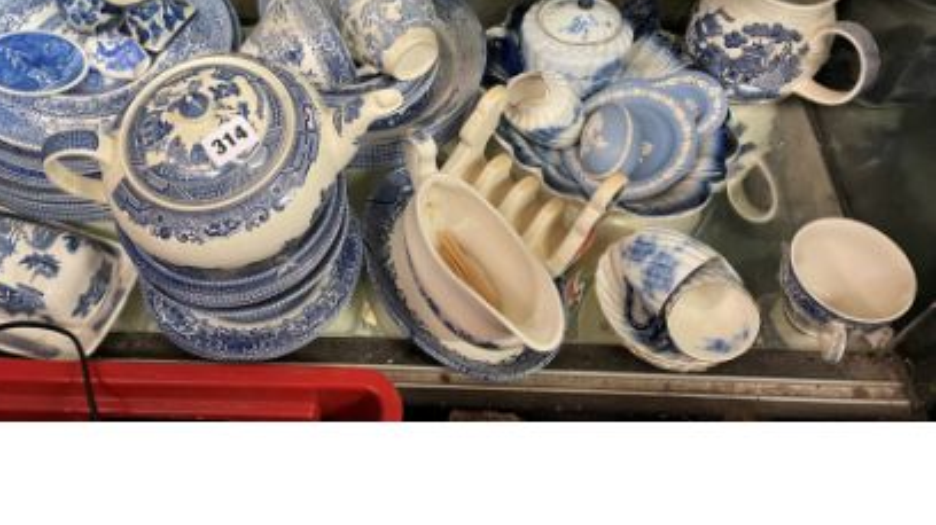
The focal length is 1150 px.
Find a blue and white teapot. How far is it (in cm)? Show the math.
Location: (219, 161)
Opposite edges: (58, 184), (398, 106)
Span in pixels = √((398 - 58)² + (184 - 106)²) = 349 px
Actual span ≈ 23.1 cm
Distance from the camera = focal length · actual span / span in pixels = 1150 · 23.1 / 349 = 76.1 cm
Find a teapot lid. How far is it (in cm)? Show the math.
Location: (219, 131)
Opposite edges: (122, 152), (317, 111)
Span in pixels = √((317 - 122)² + (152 - 111)²) = 199 px
Actual span ≈ 13.2 cm
Distance from the camera = focal length · actual span / span in pixels = 1150 · 13.2 / 199 = 76.3 cm
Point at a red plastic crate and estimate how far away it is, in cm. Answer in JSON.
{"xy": [136, 393], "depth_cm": 91.2}
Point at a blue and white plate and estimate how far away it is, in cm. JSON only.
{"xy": [79, 99], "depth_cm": 87.7}
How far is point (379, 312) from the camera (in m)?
0.94
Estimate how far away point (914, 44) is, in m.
0.95
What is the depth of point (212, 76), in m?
0.78
